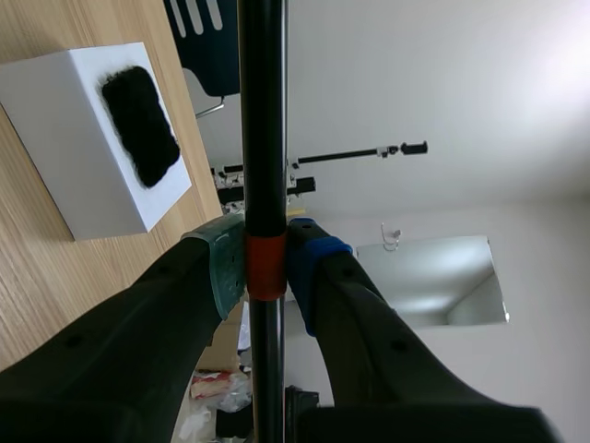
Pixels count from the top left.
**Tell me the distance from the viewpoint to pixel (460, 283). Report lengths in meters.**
2.279 m

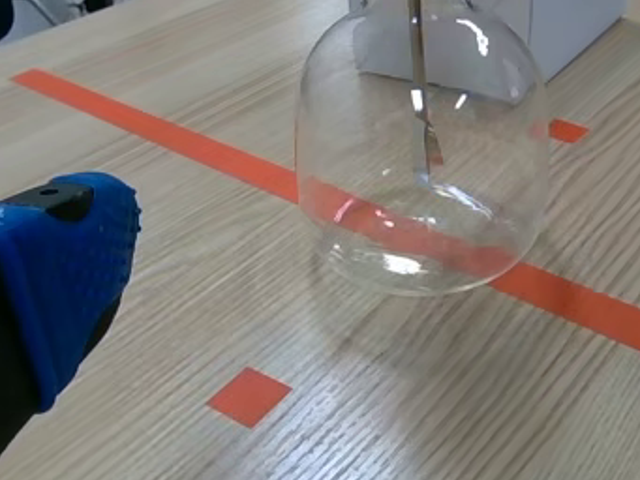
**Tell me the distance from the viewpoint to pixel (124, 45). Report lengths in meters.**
0.512 m

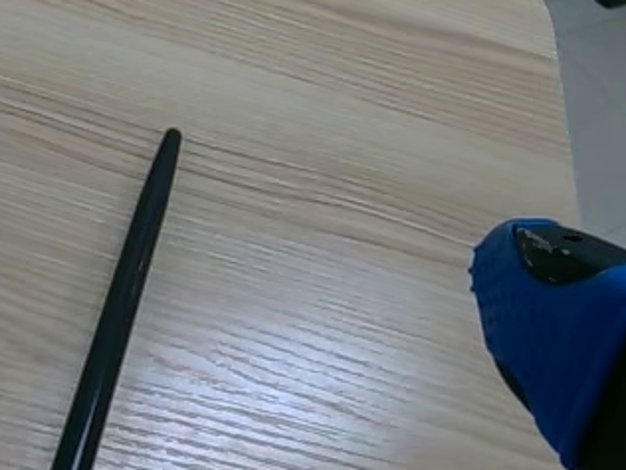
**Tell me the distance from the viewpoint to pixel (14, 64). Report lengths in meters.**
0.314 m

